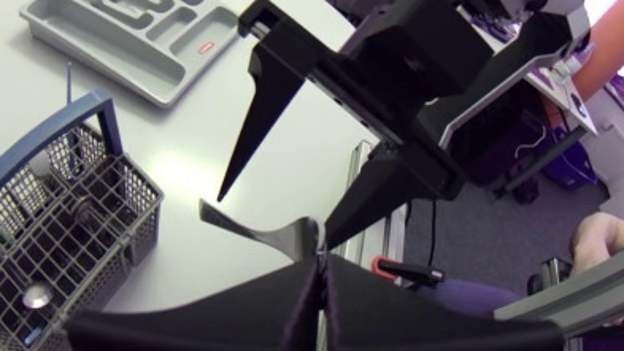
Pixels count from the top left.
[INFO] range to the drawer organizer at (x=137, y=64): 20.9 inches
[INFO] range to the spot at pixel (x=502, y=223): 73.1 inches
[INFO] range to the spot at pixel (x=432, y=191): 7.8 inches
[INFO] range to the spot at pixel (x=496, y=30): 54.6 inches
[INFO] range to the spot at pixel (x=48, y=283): 8.9 inches
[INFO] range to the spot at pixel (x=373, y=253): 18.9 inches
